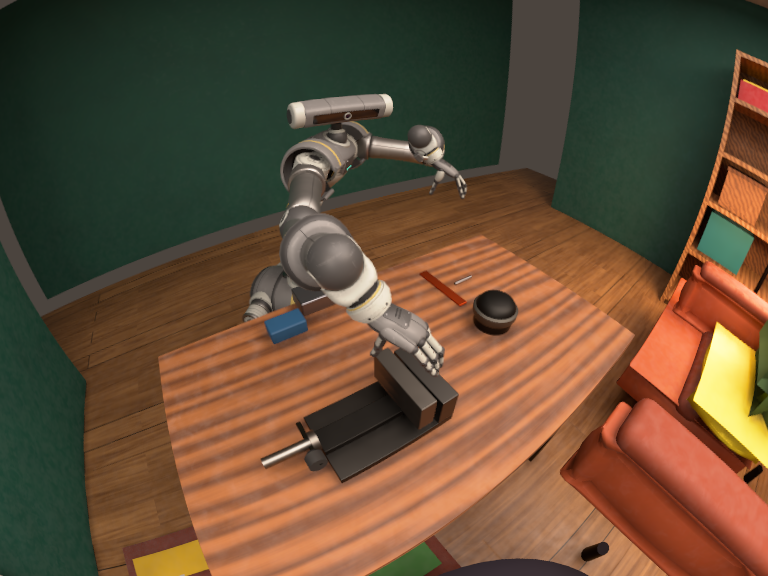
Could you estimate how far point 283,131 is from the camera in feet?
9.68

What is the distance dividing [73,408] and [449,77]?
488.8cm

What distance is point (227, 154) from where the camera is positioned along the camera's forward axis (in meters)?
2.76

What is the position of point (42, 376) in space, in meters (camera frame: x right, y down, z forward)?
(-1.793, 0.465, 1.040)

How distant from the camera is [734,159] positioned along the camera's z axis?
4.167ft

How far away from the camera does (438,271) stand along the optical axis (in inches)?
41.99

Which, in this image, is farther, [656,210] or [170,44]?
[656,210]

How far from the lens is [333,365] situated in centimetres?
76.1

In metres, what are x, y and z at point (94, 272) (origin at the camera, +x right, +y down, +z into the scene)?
(-2.900, -0.155, 2.449)

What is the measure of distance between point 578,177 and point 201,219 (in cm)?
403.8

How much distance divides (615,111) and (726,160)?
124.3cm

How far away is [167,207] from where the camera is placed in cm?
266.0

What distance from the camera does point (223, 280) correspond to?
7.938 ft

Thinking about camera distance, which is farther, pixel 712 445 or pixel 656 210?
pixel 656 210

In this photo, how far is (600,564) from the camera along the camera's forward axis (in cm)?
83.6

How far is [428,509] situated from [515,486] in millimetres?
998

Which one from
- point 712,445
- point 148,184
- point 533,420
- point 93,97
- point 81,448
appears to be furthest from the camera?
point 148,184

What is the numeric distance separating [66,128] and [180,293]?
6.214ft

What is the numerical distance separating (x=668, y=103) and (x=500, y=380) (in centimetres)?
326.4

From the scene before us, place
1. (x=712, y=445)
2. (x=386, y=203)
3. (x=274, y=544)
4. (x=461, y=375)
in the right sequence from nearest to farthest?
1. (x=274, y=544)
2. (x=461, y=375)
3. (x=712, y=445)
4. (x=386, y=203)

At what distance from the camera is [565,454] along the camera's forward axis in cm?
130.0

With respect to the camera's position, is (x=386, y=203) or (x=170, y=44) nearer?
(x=170, y=44)

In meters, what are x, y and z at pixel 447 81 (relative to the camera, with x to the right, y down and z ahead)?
(0.806, -2.621, 3.618)
